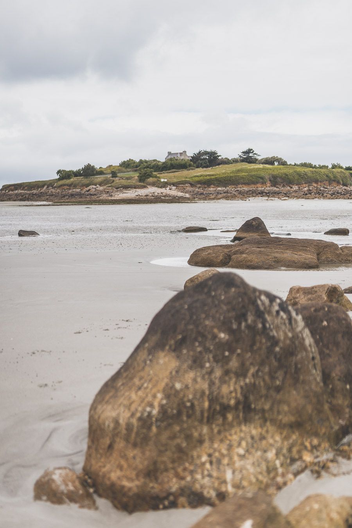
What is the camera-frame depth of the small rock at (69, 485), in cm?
236.3
